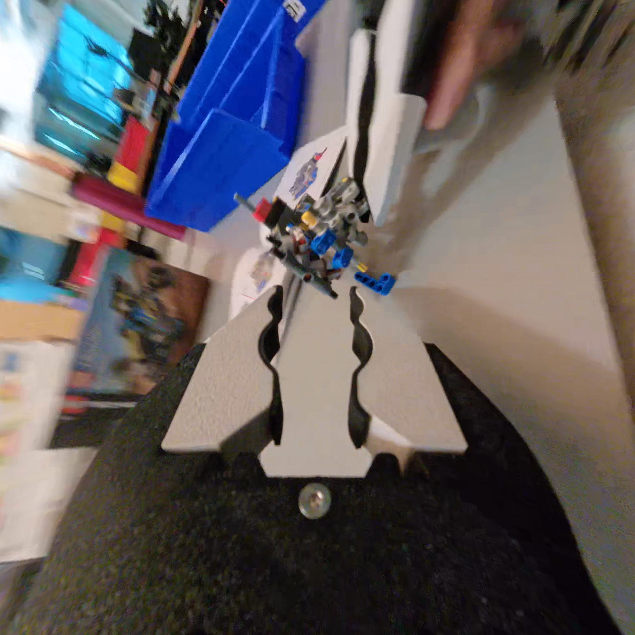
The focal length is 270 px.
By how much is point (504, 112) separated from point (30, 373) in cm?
61.4

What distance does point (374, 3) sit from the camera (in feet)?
0.453

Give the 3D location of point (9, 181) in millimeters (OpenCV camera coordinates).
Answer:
(-5513, -2433, 4762)

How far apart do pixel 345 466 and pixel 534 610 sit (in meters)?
0.157

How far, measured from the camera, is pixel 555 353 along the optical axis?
0.397ft

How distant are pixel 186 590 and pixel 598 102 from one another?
0.775ft

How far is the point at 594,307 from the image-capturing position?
0.115 m

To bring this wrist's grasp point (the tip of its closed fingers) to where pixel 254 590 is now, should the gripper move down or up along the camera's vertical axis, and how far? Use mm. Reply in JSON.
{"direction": "down", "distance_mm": 55}

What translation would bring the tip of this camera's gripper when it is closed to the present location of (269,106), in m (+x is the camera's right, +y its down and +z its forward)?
(-0.055, -0.226, 0.151)

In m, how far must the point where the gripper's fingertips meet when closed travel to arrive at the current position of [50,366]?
0.475

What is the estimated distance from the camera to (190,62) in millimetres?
2555

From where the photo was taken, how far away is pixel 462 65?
11.9 centimetres

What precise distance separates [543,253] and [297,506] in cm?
15.8

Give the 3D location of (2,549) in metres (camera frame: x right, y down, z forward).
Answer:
(-0.401, 0.296, 0.340)

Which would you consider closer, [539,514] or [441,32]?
[539,514]

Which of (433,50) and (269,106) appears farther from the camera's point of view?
(269,106)

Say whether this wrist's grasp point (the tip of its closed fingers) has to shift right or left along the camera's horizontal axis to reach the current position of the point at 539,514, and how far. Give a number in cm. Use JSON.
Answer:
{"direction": "right", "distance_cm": 4.3}

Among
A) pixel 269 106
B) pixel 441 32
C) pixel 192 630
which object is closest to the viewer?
pixel 192 630

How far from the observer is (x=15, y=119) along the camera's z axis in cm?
447.8

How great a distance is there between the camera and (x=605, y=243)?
0.124m

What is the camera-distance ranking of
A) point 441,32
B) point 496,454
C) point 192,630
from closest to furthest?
1. point 192,630
2. point 496,454
3. point 441,32

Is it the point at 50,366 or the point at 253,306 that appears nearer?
the point at 253,306

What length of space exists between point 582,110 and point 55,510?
647 mm

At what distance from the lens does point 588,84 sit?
0.138 m

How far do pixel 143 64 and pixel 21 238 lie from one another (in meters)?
4.293

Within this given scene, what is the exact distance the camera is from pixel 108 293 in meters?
0.349

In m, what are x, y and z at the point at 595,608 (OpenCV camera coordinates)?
(0.043, 0.045, 0.041)
